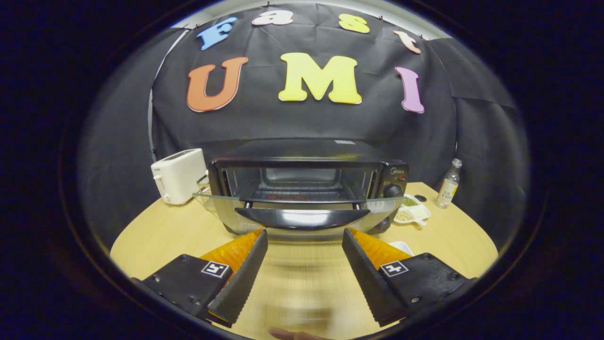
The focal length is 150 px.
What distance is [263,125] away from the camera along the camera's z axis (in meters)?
0.550

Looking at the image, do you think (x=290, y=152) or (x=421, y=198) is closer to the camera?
(x=290, y=152)

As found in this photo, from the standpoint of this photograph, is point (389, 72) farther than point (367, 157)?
Yes

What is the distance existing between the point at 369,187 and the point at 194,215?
446 millimetres

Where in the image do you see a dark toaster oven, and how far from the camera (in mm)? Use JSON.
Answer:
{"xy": [307, 156], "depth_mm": 228}

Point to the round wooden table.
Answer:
[155,231]

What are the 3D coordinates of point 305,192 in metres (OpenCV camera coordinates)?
(-0.002, 0.059, 0.398)

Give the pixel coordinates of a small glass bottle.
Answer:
(448, 184)

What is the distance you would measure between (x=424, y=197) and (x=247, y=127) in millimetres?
738

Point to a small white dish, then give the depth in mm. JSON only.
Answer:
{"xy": [402, 246], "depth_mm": 201}

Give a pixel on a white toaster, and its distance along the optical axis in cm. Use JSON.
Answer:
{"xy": [178, 175], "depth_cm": 33.5}

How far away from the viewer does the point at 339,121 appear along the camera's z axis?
56.6 cm

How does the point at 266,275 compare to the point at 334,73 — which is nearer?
the point at 266,275

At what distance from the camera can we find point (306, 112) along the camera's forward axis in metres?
0.549

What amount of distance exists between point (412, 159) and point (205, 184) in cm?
87.2

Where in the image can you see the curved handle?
(302, 218)

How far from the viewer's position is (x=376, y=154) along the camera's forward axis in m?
0.261

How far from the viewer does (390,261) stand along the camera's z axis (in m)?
0.073

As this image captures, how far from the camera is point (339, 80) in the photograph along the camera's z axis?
51.1 centimetres

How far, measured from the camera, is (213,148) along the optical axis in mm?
550

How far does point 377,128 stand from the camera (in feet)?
1.889

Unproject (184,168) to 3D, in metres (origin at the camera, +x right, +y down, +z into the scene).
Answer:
(-0.387, -0.017, 0.364)

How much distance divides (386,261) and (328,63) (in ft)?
2.419
